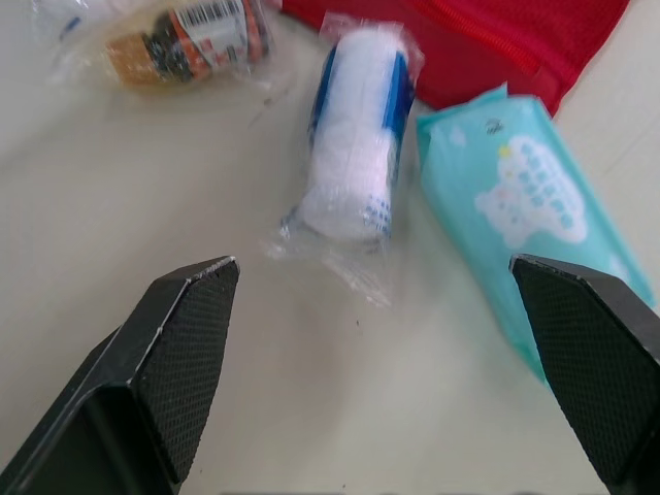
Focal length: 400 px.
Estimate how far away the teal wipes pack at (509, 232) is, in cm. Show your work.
True size ≈ 5.0 cm
Opposite edges: (465, 259), (589, 184)
Size in pixels = √((589 − 465)² + (259 − 184)²) = 145 px
Depth = focal length × true size / size in pixels = 400 × 5.0 / 145 = 13.8 cm
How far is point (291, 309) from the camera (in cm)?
13.7
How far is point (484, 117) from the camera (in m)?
0.148
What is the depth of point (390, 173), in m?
0.148
